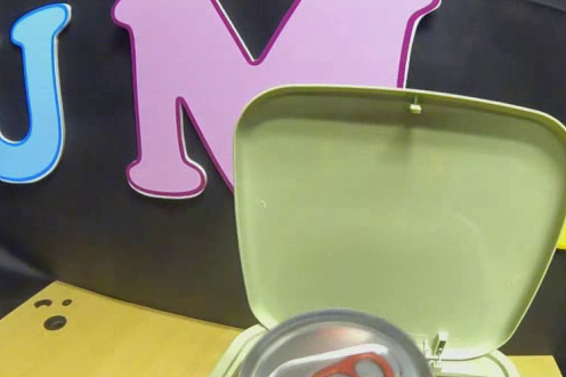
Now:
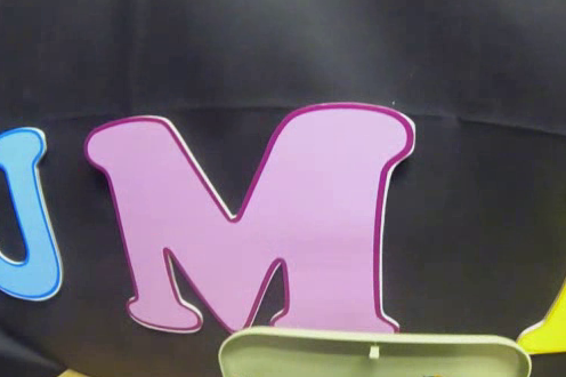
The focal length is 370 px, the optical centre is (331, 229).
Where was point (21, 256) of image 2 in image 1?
[22, 134]
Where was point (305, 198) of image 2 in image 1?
[330, 45]
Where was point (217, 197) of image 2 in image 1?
[240, 41]
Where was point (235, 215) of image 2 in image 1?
[257, 58]
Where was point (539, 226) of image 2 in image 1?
[558, 97]
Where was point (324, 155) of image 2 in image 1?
[352, 6]
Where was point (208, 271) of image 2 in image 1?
[220, 118]
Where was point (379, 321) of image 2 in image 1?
hidden
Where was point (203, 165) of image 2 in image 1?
[231, 14]
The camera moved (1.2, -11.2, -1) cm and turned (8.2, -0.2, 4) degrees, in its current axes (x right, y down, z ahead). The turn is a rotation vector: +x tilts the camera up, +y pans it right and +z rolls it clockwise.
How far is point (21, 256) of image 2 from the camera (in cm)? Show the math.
In image 1: (22, 134)
Lens distortion: too large to triangulate
Depth by eye ≈ 41.9 cm
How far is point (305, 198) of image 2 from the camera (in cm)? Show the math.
In image 1: (330, 45)
Lens distortion: too large to triangulate
Depth by eye ≈ 33.1 cm
